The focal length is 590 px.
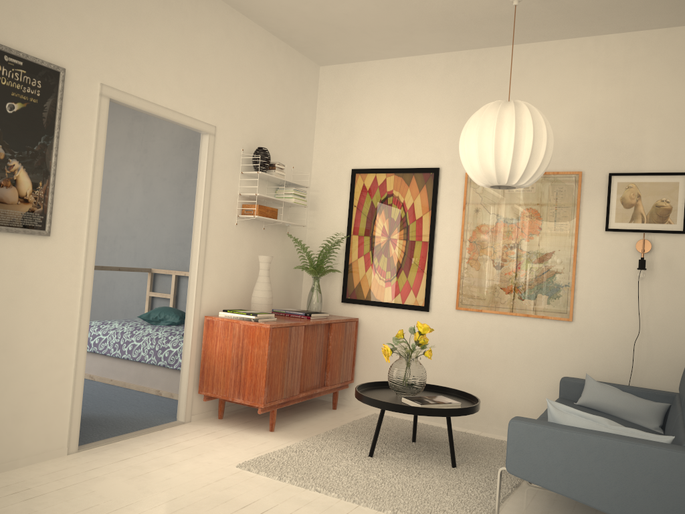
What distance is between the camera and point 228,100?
421cm

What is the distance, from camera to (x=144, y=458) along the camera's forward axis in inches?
128

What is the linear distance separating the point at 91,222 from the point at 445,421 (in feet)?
9.50

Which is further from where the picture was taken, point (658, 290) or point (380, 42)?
point (380, 42)

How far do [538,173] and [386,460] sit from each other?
6.19 feet

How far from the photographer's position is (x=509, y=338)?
171 inches

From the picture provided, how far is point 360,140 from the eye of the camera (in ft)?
16.5

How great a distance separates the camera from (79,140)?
317 centimetres

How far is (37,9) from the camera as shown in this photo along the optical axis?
2.92 meters

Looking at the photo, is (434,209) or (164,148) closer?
(434,209)

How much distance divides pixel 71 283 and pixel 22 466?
94 cm

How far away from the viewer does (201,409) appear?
13.6 ft

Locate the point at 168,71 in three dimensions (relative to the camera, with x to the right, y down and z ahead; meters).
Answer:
(-1.09, -1.13, 3.70)

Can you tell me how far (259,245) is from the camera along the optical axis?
15.2 feet

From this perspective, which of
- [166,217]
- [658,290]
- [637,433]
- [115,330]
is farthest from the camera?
[166,217]

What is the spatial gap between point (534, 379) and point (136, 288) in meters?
4.04

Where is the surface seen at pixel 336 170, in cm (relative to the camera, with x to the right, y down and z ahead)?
(-5, -71, 513)

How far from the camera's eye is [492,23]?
4113mm

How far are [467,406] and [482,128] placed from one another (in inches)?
64.4

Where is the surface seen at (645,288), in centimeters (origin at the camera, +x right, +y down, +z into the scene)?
(201, 24, 394)

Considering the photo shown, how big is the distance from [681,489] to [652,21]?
3005mm

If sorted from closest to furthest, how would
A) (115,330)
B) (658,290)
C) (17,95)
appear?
(17,95)
(658,290)
(115,330)

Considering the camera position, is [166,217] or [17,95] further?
[166,217]
